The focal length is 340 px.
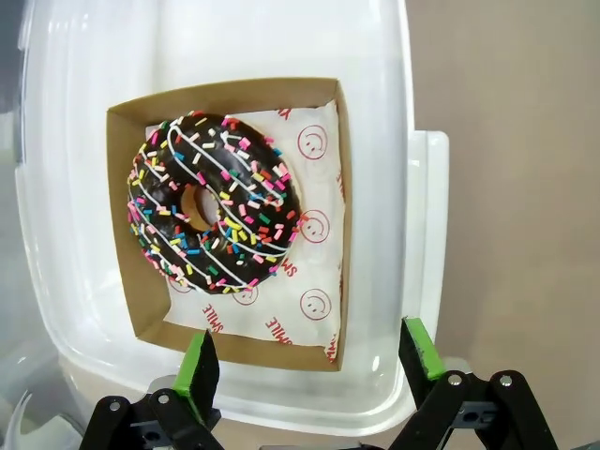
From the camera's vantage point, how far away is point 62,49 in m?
0.197

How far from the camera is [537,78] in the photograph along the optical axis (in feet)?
0.464

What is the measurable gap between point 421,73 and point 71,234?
0.270 meters

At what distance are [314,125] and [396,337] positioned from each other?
120 millimetres

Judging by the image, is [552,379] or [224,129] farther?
[552,379]

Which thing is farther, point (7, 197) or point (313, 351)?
point (7, 197)

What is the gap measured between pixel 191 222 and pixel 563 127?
0.214 m

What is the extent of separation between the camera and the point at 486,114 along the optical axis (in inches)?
6.06

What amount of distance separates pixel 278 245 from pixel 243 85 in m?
0.075

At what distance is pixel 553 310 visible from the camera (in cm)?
16.6

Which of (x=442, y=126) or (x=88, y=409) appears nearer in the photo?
(x=442, y=126)

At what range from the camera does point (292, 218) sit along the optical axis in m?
0.153

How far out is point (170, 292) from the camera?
210 mm

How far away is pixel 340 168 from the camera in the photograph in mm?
160

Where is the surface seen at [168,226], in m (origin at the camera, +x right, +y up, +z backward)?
(-0.065, 0.001, -0.159)

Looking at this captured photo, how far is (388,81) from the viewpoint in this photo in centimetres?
15.0

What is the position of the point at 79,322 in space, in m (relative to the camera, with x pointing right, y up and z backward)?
(-0.193, -0.082, -0.246)

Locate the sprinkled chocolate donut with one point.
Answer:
(211,215)
